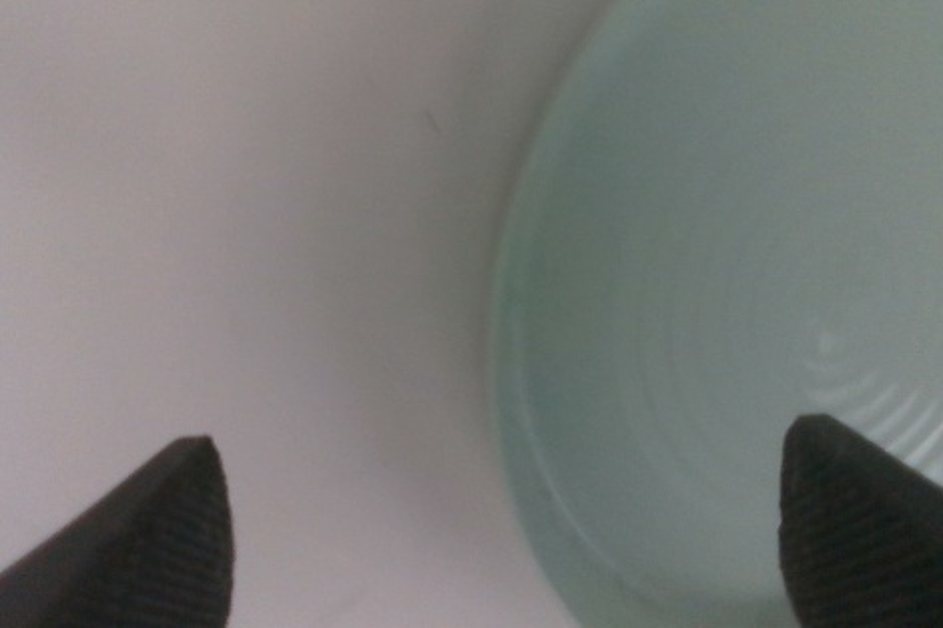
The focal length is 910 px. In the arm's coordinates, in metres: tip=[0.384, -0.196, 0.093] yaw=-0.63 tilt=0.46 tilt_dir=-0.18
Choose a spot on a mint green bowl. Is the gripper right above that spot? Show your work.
Mint green bowl: pixel (803, 287)
Where the gripper would land: (366, 376)
Error right in the picture ≈ 0.098 m
Error up in the picture ≈ 0.010 m
Picture right, in the arm's axes = (cos(yaw), sin(yaw)) = (cos(-0.63), sin(-0.63)) = (0.808, -0.589)
Picture up, in the arm's axes = (-sin(yaw), cos(yaw)) = (0.589, 0.808)
Move = error right · picture right + error up · picture up = 0.098 · (0.808, -0.589) + 0.010 · (0.589, 0.808) = (0.085, -0.050) m
Goal = tip + move = (0.384, -0.196) + (0.085, -0.050) = (0.469, -0.246) m
Distance to move = √(0.085² + (-0.050)²) = 0.099 m
Lined up (within 0.02 m)? 0.099 ≥ 0.02, so no
